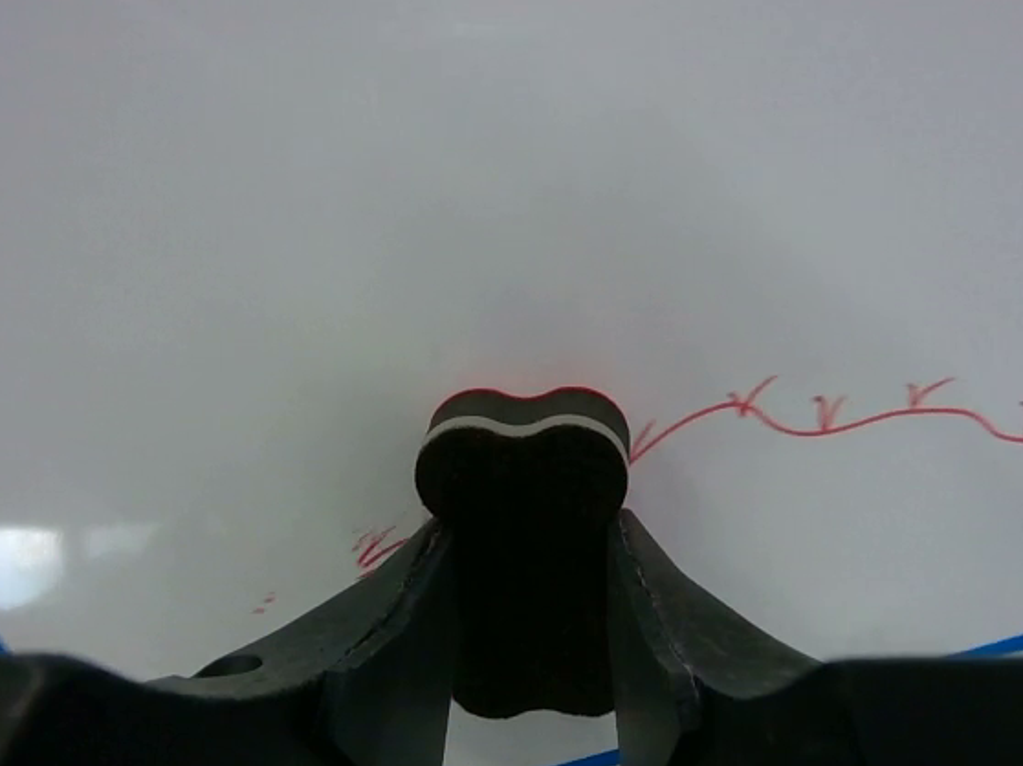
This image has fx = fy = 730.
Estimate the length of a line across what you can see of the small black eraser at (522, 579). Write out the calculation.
Physical size ≈ 6.6 cm
Endpoints: (522, 396), (522, 711)
Size in pixels = 711 − 396 = 315 px
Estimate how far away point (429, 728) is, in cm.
11.4
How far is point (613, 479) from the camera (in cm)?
13.0
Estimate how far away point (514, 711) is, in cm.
15.1
